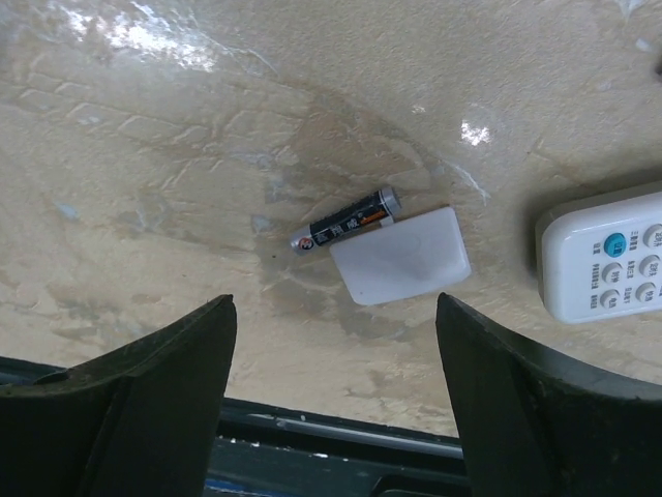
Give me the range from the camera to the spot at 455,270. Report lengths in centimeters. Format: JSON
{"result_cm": 16.5}

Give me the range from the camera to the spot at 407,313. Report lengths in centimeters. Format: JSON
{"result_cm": 18.3}

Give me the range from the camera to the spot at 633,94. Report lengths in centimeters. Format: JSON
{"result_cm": 12.2}

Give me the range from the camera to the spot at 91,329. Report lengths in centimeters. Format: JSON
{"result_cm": 19.9}

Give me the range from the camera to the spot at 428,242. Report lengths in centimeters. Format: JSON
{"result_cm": 15.5}

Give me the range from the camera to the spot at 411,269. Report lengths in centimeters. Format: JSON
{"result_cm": 16.5}

